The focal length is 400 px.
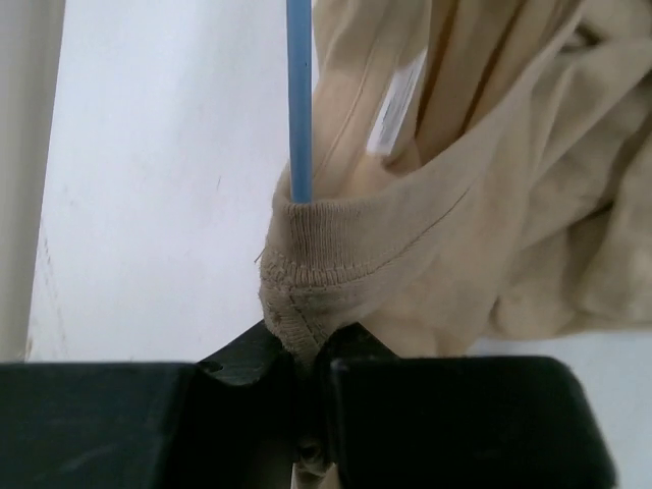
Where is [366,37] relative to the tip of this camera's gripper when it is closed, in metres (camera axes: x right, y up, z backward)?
(0.023, 0.116, -0.036)

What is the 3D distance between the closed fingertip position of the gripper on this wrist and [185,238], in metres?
0.258

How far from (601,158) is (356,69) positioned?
0.437 ft

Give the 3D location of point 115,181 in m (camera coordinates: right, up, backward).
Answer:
(-0.224, 0.072, -0.415)

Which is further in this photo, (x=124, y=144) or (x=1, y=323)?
(x=1, y=323)

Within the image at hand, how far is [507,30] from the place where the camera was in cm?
19.7

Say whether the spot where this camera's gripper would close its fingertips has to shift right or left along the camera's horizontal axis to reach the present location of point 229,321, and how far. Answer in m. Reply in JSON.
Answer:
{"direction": "left", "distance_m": 0.083}

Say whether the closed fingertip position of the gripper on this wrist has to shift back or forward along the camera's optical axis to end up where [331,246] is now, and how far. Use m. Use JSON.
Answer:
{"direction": "back", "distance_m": 0.056}

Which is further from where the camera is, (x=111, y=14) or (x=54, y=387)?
(x=111, y=14)

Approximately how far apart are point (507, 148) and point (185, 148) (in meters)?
0.275

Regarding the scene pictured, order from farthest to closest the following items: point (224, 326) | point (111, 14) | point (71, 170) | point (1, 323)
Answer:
point (1, 323), point (71, 170), point (111, 14), point (224, 326)

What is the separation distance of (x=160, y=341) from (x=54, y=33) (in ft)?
1.204

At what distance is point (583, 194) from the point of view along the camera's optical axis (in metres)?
0.207

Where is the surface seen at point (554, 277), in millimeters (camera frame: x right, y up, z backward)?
(131, -16, -229)

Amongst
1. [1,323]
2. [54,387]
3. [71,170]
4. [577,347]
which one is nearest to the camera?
[54,387]

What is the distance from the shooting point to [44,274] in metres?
0.504

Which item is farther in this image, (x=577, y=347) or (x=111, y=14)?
(x=111, y=14)

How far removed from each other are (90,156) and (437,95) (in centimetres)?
39.0

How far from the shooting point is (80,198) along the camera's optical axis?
44.8 cm

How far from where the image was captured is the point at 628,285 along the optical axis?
7.97 inches

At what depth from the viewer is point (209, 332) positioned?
1.209 ft

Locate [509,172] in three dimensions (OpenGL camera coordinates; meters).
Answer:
(0.095, 0.041, -0.208)

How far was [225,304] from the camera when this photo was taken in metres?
0.356

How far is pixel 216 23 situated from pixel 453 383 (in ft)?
1.227

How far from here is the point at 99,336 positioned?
18.01 inches

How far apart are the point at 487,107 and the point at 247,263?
221mm

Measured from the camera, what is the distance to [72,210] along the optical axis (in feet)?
1.502
